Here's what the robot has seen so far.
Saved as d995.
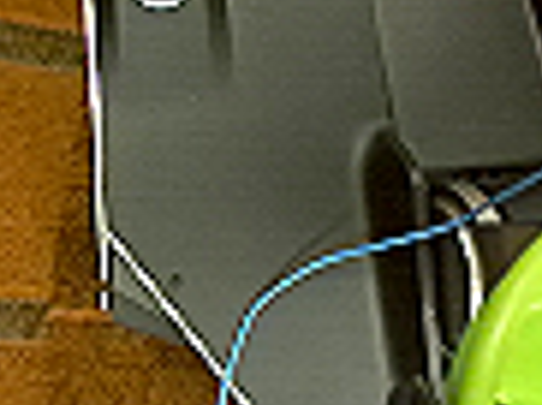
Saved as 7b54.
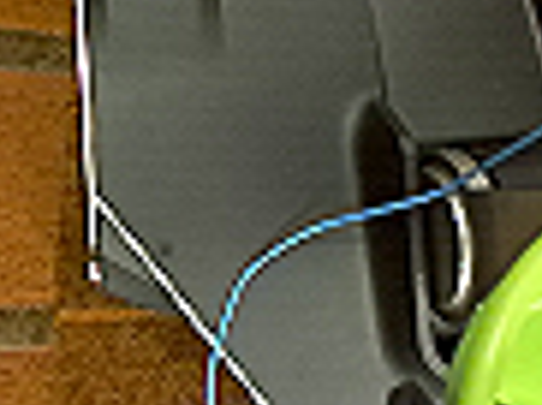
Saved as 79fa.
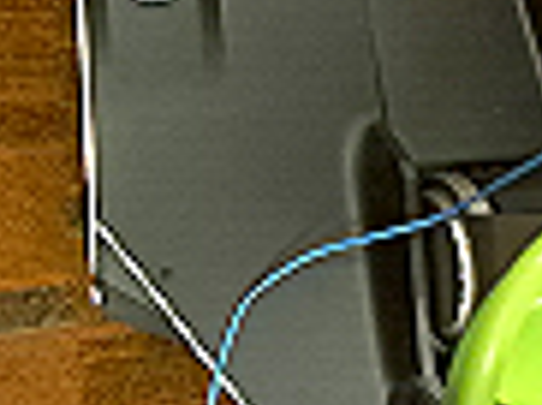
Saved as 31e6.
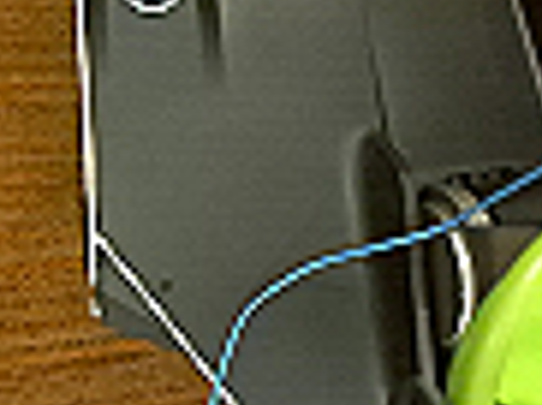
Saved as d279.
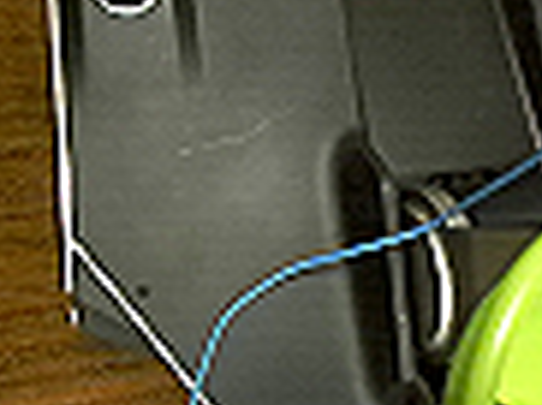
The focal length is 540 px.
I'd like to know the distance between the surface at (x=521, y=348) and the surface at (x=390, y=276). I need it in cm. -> 23.9
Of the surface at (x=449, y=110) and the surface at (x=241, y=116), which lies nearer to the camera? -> surface at (x=241, y=116)
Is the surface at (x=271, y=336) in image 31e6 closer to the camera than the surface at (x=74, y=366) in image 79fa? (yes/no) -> yes
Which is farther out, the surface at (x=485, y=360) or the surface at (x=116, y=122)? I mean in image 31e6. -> surface at (x=116, y=122)
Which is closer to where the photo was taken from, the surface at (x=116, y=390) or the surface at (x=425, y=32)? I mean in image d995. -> surface at (x=425, y=32)
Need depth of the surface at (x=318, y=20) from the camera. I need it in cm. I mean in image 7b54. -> 42.9
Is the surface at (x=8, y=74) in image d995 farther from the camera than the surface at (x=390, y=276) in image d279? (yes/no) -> yes
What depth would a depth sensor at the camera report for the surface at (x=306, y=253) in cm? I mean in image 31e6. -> 40.9
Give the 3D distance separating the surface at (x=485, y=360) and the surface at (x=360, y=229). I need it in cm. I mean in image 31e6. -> 29.7
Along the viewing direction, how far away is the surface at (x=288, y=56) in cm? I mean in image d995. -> 43.1
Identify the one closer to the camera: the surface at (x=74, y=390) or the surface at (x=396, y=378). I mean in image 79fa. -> surface at (x=396, y=378)
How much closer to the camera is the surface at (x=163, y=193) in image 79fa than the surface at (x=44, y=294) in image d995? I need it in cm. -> 28.5
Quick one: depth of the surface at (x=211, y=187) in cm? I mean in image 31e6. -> 41.3
